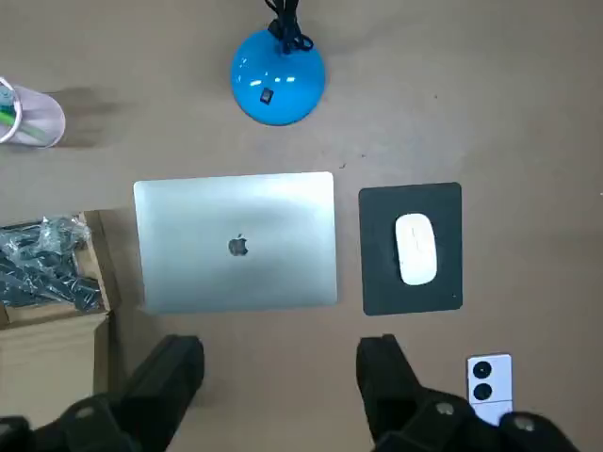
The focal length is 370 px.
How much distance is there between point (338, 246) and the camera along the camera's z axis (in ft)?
1.896

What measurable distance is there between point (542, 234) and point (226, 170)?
1.680 ft

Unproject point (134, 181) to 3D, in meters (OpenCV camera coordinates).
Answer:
(-0.262, -0.075, 0.559)

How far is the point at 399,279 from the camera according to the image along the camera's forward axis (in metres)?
0.587

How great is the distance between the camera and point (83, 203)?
1.841ft

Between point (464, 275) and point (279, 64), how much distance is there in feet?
1.437

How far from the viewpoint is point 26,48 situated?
1.738 ft

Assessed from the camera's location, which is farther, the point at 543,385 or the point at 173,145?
the point at 543,385

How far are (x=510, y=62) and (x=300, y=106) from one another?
326 millimetres

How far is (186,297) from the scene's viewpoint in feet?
1.900

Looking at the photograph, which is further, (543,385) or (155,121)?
(543,385)

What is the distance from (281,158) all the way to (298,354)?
319 millimetres

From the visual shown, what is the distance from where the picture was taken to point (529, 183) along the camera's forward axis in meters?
0.571

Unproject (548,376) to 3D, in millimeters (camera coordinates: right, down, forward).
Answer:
(416, 249, 614)

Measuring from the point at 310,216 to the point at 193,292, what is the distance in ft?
0.727

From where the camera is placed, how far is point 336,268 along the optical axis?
583mm

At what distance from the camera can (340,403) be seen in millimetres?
614

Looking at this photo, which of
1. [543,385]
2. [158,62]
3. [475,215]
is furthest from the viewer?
[543,385]

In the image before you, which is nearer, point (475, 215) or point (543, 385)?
point (475, 215)

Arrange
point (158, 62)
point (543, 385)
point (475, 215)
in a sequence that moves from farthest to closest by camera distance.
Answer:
point (543, 385) > point (475, 215) > point (158, 62)

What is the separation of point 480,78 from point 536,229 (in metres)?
0.254

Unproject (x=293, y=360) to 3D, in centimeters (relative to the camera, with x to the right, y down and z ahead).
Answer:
(-1.8, 21.6, 60.2)

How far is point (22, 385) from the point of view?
536mm
